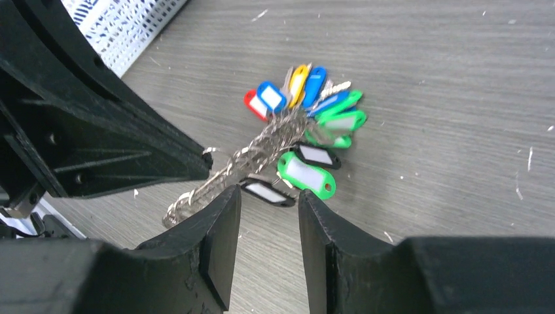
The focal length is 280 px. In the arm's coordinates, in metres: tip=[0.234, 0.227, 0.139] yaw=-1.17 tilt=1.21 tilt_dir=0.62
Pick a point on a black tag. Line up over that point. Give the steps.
Black tag: pixel (317, 156)
Spot straight below the gripper: (338, 214)
Offset right in the picture ~ 0.002 m
Offset up in the picture ~ 0.040 m
Picture right, in the arm's axes = (cos(yaw), sin(yaw)) = (cos(-1.17), sin(-1.17)) = (0.390, -0.921)
Picture up, in the arm's axes = (-sin(yaw), cos(yaw)) = (0.921, 0.390)
Move = offset right * picture right + offset up * picture up = 0.002 * (0.390, -0.921) + 0.040 * (0.921, 0.390) = (0.038, 0.014) m
Goal = tip + move = (0.234, 0.227) + (0.038, 0.014) = (0.272, 0.241) m
Length of the move = sqrt(0.038**2 + 0.014**2) = 0.040 m
Lined up already (within 0.02 m)? 0.040 >= 0.02, so no
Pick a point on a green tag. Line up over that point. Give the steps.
Green tag: pixel (307, 176)
Spot straight below the gripper: (338, 214)
Offset right in the picture ~ -0.008 m
Offset up in the picture ~ 0.025 m
Picture right, in the arm's axes = (cos(yaw), sin(yaw)) = (cos(-1.17), sin(-1.17)) = (0.390, -0.921)
Picture up, in the arm's axes = (-sin(yaw), cos(yaw)) = (0.921, 0.390)
Move = offset right * picture right + offset up * picture up = -0.008 * (0.390, -0.921) + 0.025 * (0.921, 0.390) = (0.020, 0.017) m
Goal = tip + move = (0.234, 0.227) + (0.020, 0.017) = (0.254, 0.244) m
Length of the move = sqrt(0.020**2 + 0.017**2) = 0.026 m
Lined up already (within 0.02 m)? 0.026 >= 0.02, so no
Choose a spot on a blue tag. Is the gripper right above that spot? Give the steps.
Blue tag: pixel (272, 98)
Spot straight below the gripper: (338, 214)
Offset right in the picture ~ -0.056 m
Offset up in the picture ~ 0.121 m
Picture right, in the arm's axes = (cos(yaw), sin(yaw)) = (cos(-1.17), sin(-1.17)) = (0.390, -0.921)
Picture up, in the arm's axes = (-sin(yaw), cos(yaw)) = (0.921, 0.390)
Move = offset right * picture right + offset up * picture up = -0.056 * (0.390, -0.921) + 0.121 * (0.921, 0.390) = (0.090, 0.099) m
Goal = tip + move = (0.234, 0.227) + (0.090, 0.099) = (0.324, 0.326) m
Length of the move = sqrt(0.090**2 + 0.099**2) = 0.134 m
Lined up (within 0.02 m)? 0.134 >= 0.02, so no
